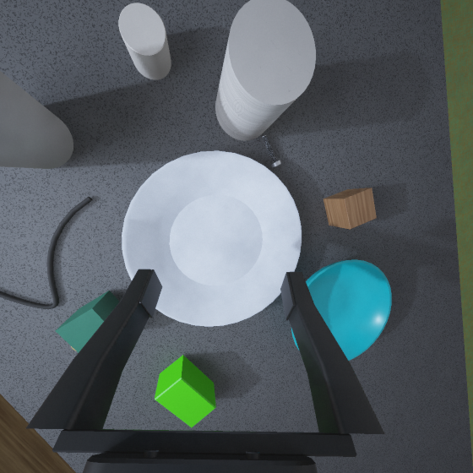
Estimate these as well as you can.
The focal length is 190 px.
[INFO] depth of the bowl near <351, 303> (m): 0.29
[INFO] depth of the cube near <350, 208> (m): 0.22
[INFO] depth of the block near <186, 391> (m): 0.22
[INFO] depth of pixel <51, 323> (m): 0.21
[INFO] depth of the bolt (m): 0.22
[INFO] depth of the cylinder near <263, 67> (m): 0.13
[INFO] end effector lateral offset to the block near <186, 391> (m): left by 0.05
